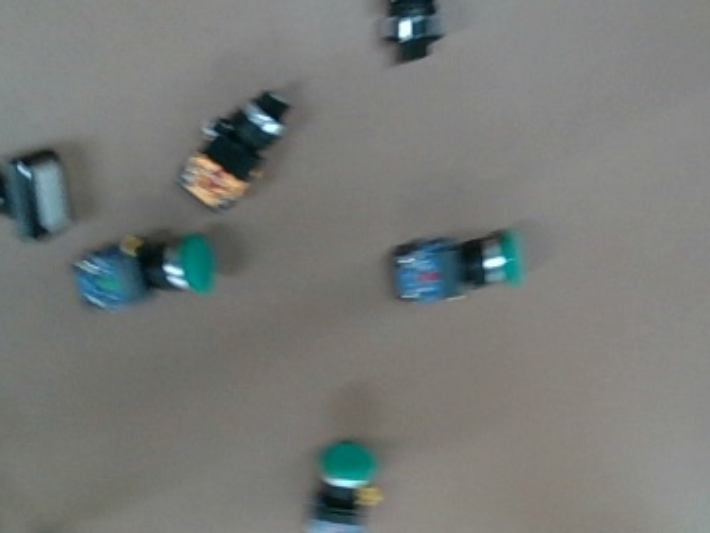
Compare the depth of the surface at (444, 386) and the surface at (347, 69). Which is farther?
Answer:
surface at (444, 386)
Depth to the surface at (158, 67), please. (in centimetres) Digits only.
Answer:
46.6
Could you work out the distance between the surface at (444, 386) and the surface at (347, 69), in centimetres? Digits only.
Answer:
23.2
